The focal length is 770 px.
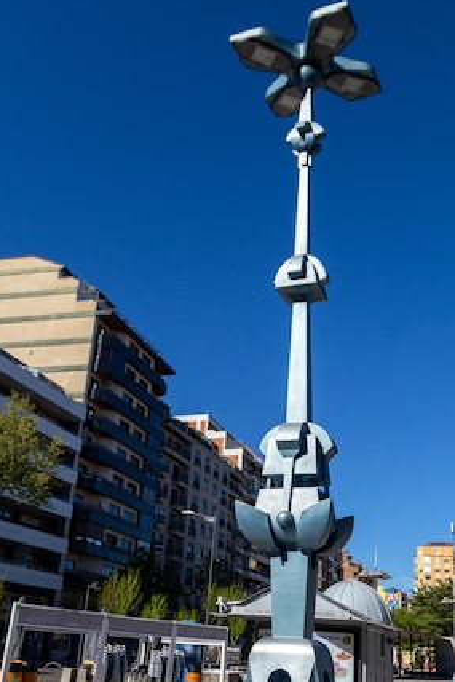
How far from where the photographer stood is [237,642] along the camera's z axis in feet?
208

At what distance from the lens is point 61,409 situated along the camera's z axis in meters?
51.4

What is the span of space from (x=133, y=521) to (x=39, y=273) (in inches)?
816

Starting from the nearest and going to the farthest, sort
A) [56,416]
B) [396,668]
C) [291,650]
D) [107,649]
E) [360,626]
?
[291,650] → [360,626] → [107,649] → [56,416] → [396,668]

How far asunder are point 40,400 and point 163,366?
21175mm

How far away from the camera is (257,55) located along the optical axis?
10996mm

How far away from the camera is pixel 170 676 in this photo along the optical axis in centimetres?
2878

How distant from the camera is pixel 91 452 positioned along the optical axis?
182ft

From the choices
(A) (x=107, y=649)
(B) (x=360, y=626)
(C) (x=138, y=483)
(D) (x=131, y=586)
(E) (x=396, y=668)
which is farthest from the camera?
(E) (x=396, y=668)

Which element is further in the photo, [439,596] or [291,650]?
[439,596]

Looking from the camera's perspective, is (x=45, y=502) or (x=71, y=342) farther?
(x=71, y=342)

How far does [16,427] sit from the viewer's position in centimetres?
2985

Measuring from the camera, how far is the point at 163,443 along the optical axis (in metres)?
70.3

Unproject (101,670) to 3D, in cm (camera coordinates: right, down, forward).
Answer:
(-410, 1071, 2512)

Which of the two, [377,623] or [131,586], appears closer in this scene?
[377,623]

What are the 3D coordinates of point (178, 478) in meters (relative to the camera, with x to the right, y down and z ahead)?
(-4.73, 13.17, 73.75)

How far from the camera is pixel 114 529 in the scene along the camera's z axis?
5632cm

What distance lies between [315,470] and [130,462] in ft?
173

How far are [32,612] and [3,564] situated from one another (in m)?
23.0

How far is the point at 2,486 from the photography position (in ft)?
96.9

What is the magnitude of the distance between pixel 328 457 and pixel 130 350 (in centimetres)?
5300

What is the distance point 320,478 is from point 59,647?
4461 cm

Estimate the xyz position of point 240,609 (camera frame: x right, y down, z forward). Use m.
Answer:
(0.31, 6.49, 18.56)
